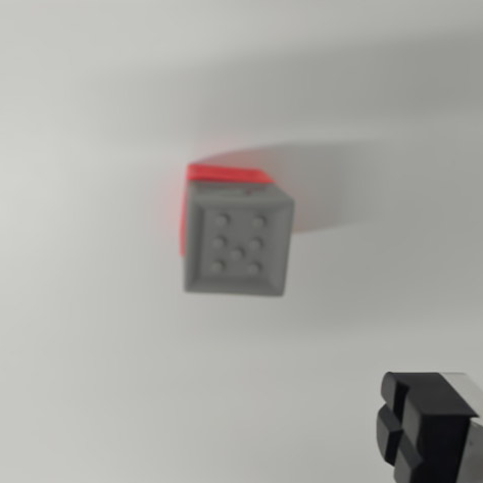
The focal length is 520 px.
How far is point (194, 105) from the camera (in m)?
0.358
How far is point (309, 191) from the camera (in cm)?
37.4
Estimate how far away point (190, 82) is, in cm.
35.4
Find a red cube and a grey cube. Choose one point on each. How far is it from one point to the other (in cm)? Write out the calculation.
Red cube: pixel (224, 175), depth ≈ 34.0 cm
Grey cube: pixel (236, 242), depth ≈ 27.7 cm
Offset across the image ≈ 4.5 cm
Depth offset = 34.0 − 27.7 = 6.3 cm
Straight-line distance = √(offset across the image² + depth offset²) = √(4.5² + 6.3²) = 7.7 cm
